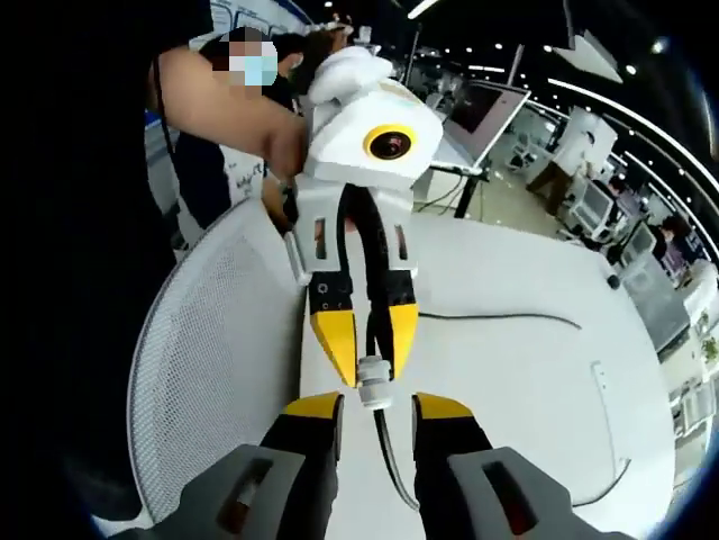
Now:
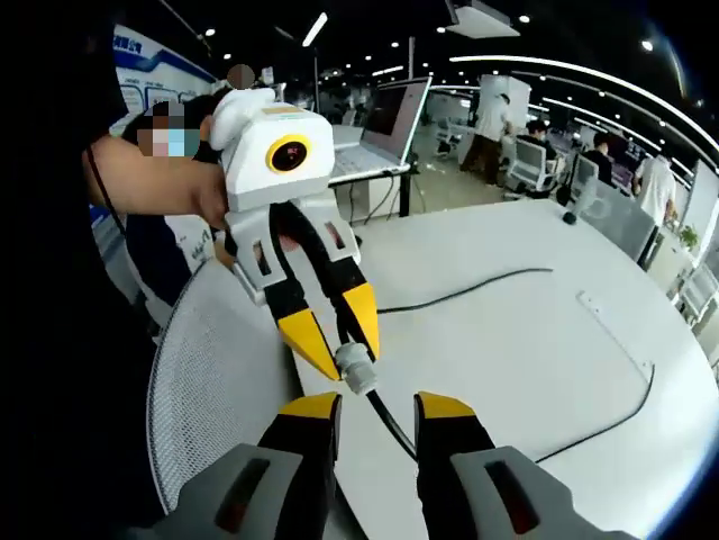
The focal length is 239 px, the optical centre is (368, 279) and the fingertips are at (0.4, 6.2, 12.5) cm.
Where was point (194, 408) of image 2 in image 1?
[188, 345]
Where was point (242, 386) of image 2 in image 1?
[243, 333]
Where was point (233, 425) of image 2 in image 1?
[220, 372]
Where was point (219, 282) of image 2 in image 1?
[257, 224]
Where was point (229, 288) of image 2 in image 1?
[265, 233]
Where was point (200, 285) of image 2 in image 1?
[237, 219]
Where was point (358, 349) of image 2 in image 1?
[383, 366]
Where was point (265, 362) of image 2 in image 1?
[274, 316]
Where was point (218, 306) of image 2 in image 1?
[248, 246]
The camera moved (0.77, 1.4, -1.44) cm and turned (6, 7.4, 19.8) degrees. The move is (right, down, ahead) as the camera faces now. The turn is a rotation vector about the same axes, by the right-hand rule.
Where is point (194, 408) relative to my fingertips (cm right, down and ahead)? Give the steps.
Match in image 1: (188, 345)
Lens distortion: too large to triangulate
Depth ≈ 16.3 cm
Right of the camera ≈ -17.2 cm
Down from the camera ≈ 12.8 cm
From the fingertips = (right, down, depth) - fingertips = (-17.2, 12.8, 16.3) - (0.4, 6.2, 12.5) = (-17.6, 6.6, 3.8) cm
Between the fingers? no
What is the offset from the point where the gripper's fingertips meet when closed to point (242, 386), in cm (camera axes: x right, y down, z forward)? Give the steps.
Match in image 1: (243, 333)
Lens distortion: too large to triangulate
Depth ≈ 23.5 cm
Right of the camera ≈ -15.1 cm
Down from the camera ≈ 12.8 cm
From the fingertips = (right, down, depth) - fingertips = (-15.1, 12.8, 23.5) - (0.4, 6.2, 12.5) = (-15.5, 6.6, 11.0) cm
Between the fingers? no
